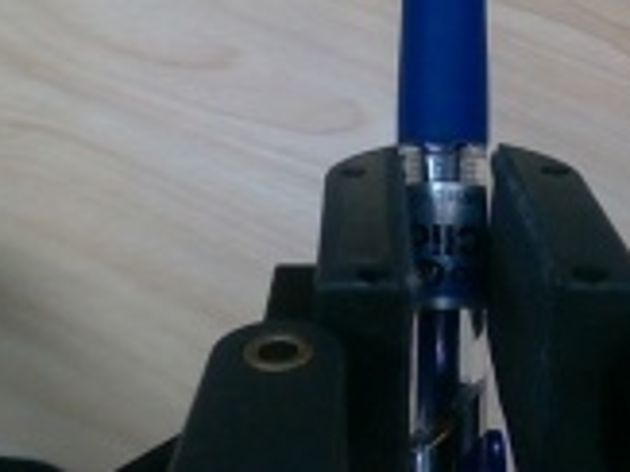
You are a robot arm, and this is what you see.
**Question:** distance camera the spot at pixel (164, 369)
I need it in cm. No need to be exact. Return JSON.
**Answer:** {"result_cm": 21}

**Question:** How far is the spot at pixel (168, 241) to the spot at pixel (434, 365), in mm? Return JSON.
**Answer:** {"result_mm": 128}

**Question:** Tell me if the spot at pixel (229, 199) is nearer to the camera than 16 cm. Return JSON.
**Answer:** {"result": false}

